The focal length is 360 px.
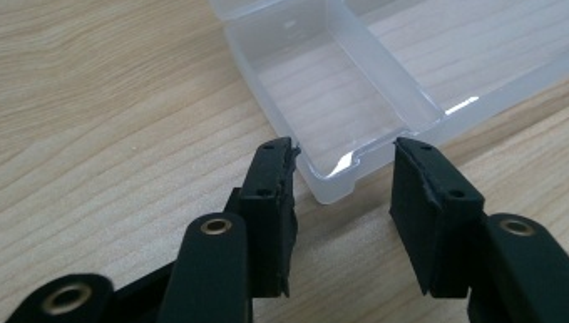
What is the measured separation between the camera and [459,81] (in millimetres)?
131

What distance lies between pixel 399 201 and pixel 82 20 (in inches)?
6.37

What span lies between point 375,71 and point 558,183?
0.070 meters

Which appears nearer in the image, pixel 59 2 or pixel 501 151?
pixel 501 151

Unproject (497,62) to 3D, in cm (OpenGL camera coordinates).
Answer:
(8.3, 3.8, -13.3)

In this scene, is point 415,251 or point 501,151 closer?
point 415,251

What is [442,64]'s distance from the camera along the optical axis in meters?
0.136

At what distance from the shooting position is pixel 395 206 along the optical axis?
102 millimetres

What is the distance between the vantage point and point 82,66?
0.155 m

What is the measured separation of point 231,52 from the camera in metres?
0.149

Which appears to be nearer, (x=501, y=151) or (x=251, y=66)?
(x=501, y=151)

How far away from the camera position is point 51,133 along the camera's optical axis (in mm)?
140

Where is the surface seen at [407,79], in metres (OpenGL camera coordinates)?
(0.043, 0.029, -0.123)

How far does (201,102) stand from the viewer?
0.456 ft

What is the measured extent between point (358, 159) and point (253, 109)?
0.169ft

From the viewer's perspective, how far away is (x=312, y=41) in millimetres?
143

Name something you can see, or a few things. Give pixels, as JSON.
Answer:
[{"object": "clear box", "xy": [347, 104]}]

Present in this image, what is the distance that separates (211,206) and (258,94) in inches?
1.72
